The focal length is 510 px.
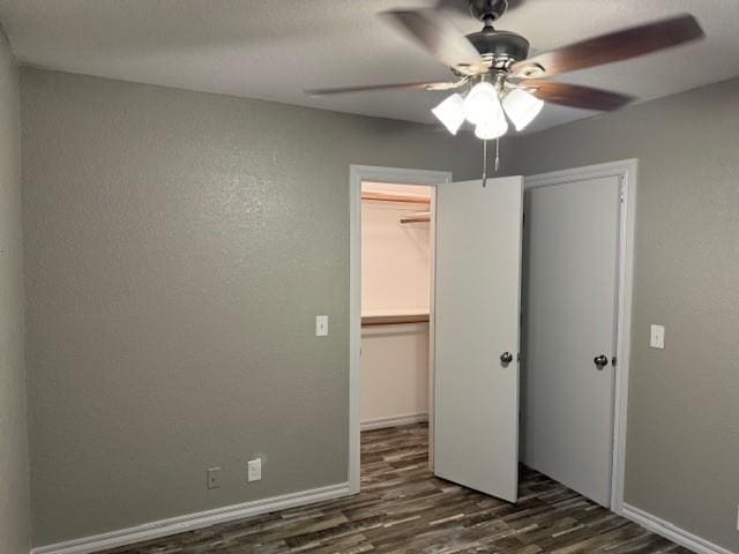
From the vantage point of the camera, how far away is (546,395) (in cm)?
342

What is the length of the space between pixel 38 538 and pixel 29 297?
1168 mm

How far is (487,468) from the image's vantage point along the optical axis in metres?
3.18

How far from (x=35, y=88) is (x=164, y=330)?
128 cm

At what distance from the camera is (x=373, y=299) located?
4.71 m

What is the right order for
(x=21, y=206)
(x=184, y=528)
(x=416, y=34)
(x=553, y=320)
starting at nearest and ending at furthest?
1. (x=416, y=34)
2. (x=21, y=206)
3. (x=184, y=528)
4. (x=553, y=320)

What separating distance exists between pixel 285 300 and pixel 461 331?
1.15 m

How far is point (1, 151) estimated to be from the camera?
1.92 m

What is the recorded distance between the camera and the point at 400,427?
4.45 meters

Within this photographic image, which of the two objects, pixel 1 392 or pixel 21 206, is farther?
pixel 21 206

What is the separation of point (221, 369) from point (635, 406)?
233 centimetres

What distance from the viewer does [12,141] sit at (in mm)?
2127

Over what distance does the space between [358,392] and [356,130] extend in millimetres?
1618

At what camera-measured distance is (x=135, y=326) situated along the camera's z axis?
2.59 metres

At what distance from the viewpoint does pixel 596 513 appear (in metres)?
2.98

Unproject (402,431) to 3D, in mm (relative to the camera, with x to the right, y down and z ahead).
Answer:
(283, 1327, 4363)

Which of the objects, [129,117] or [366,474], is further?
[366,474]

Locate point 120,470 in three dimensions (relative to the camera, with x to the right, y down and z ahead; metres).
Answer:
(-1.27, 0.99, 2.60)

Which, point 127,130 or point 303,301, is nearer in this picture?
point 127,130

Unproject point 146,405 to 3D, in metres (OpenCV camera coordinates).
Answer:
(-1.16, 0.67, 2.64)

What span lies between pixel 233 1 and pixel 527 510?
9.84 ft

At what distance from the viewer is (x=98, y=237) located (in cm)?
249

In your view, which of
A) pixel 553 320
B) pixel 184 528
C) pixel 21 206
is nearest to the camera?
pixel 21 206
